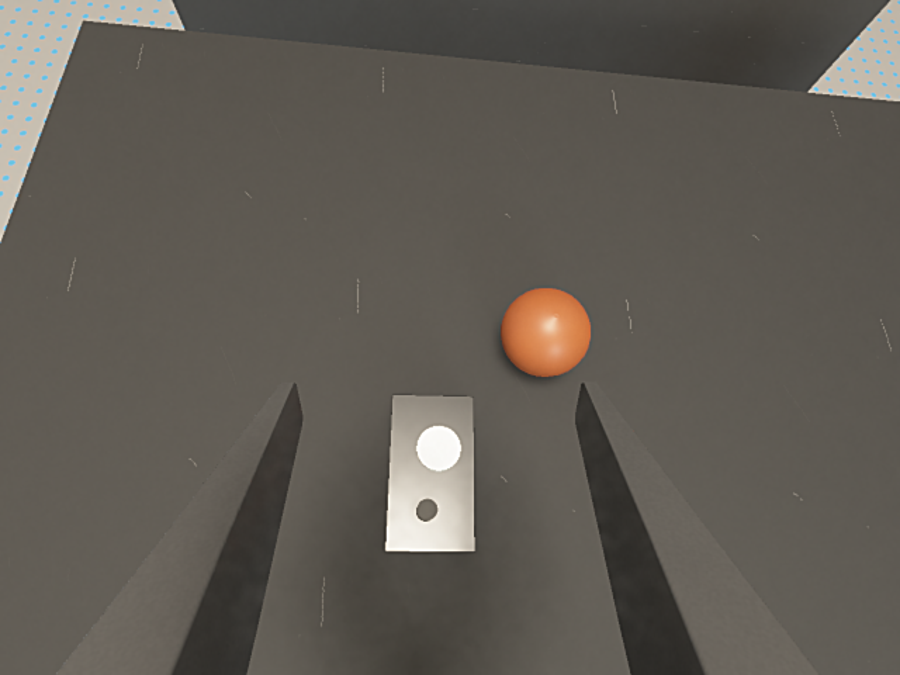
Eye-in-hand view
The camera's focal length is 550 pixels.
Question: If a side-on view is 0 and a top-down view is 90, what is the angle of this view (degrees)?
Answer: 70

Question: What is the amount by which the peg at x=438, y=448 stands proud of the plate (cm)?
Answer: 0.8

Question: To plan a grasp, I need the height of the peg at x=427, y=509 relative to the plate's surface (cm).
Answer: 2.4

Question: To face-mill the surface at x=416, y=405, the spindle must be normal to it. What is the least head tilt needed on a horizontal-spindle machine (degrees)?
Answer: 90

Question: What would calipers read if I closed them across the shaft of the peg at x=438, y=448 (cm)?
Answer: 2.5

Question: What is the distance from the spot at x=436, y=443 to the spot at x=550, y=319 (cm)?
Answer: 9.8

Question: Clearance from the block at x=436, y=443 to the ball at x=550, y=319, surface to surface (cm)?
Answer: 3.6

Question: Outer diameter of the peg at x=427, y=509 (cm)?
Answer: 1.1

